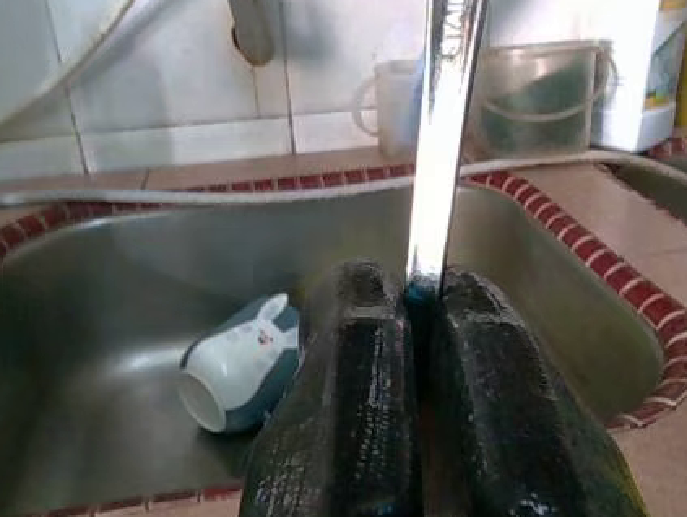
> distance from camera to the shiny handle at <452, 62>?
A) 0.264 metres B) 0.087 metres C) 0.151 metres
B
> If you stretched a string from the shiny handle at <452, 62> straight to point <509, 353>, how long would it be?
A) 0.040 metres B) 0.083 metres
A
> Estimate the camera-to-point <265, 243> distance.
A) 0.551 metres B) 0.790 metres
A
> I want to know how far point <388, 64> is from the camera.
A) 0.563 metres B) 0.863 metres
A
